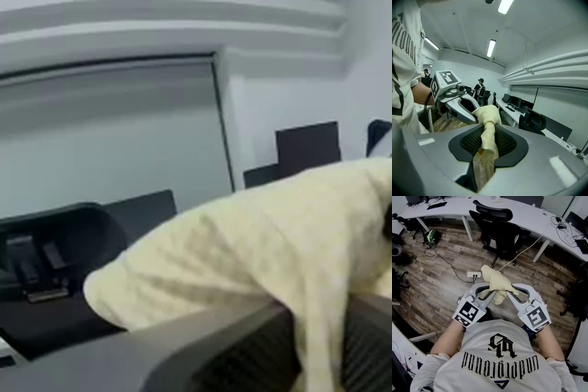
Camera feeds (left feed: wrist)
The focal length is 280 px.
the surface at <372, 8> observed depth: 1.4 meters
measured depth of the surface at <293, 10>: 1.4 meters
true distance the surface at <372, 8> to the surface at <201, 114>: 1.4 meters
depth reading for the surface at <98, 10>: 1.3 meters
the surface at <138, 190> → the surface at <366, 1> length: 2.0 meters
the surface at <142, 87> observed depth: 1.6 meters
